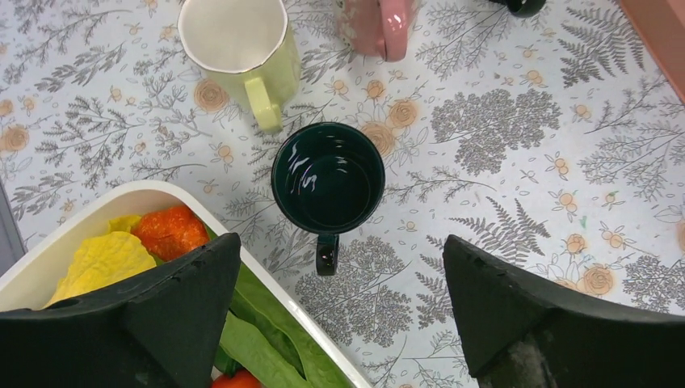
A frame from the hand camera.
> Need depth of the light green mug from the camera.
Options: 0.492 metres | 0.283 metres | 0.163 metres
0.283 metres
> What lateral correction lines the TCP up with the light green mug?
Options: 0.087 metres left | 0.087 metres right
0.087 metres left
